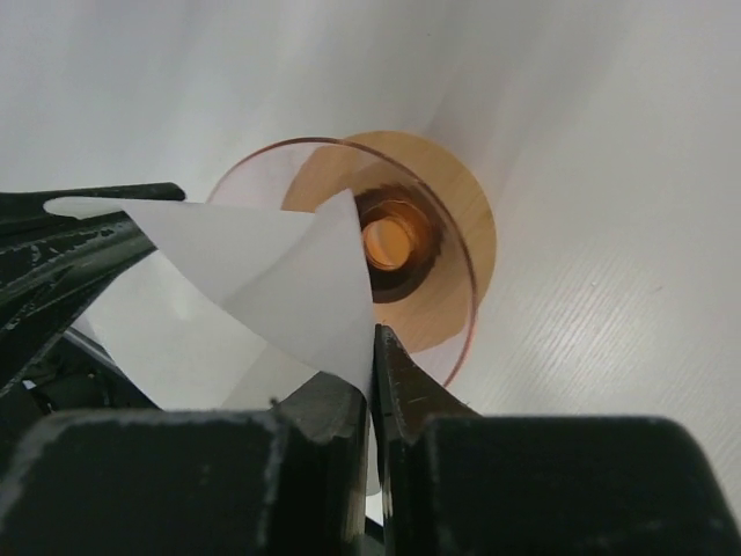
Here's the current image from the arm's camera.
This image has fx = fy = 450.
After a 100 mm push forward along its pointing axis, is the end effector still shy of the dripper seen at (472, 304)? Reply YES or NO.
NO

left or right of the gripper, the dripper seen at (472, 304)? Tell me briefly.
Relative to the end effector, the dripper seen at (472, 304) falls on the right.

